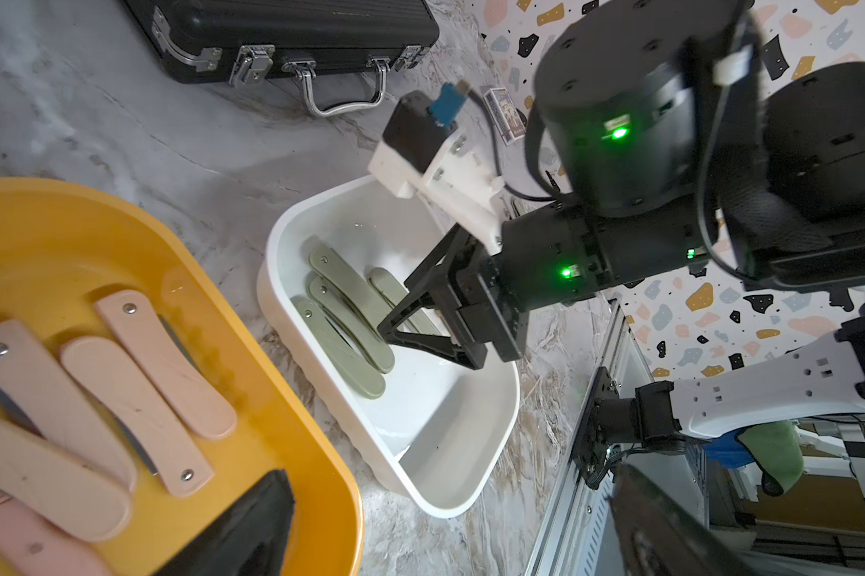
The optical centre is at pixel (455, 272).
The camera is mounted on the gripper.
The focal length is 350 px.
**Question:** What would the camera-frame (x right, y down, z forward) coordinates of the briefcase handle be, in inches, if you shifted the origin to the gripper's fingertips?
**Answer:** (-5.2, -9.0, 7.9)

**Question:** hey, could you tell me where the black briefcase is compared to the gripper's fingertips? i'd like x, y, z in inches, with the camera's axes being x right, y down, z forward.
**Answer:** (-5.7, -8.6, 5.5)

